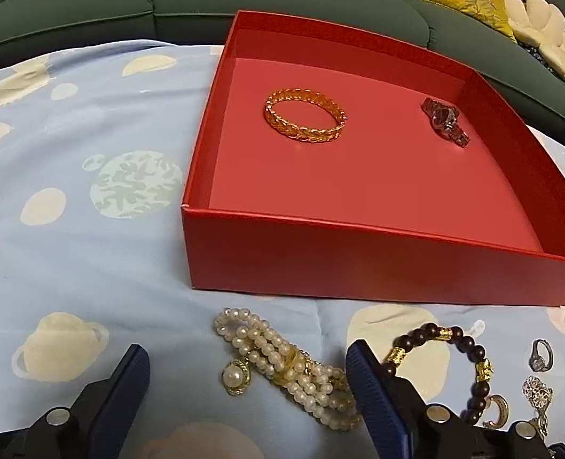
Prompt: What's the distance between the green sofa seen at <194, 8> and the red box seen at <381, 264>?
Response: 31.2in

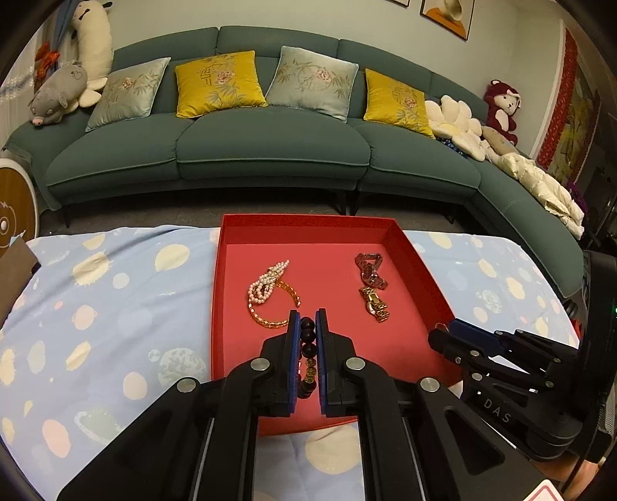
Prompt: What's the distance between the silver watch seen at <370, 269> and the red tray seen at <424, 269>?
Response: 2.7in

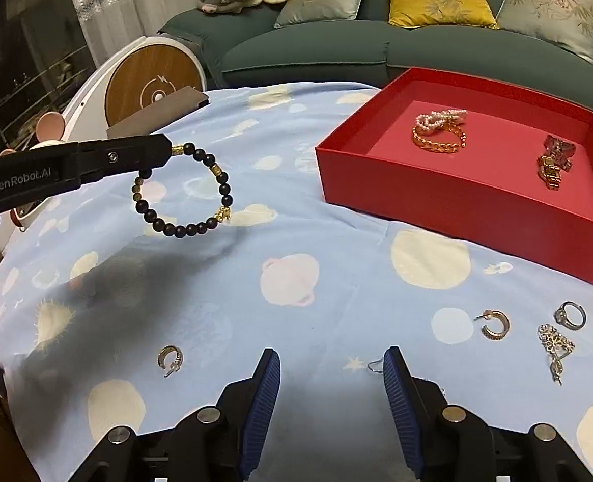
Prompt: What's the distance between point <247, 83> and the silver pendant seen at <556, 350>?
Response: 51.0in

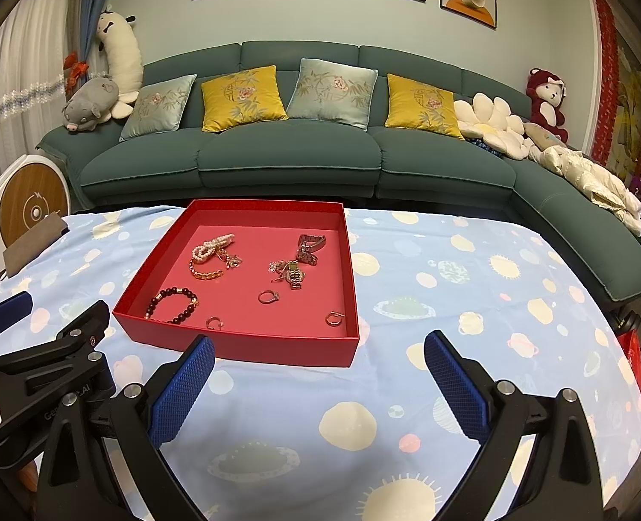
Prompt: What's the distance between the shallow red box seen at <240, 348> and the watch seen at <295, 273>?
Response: 4.8in

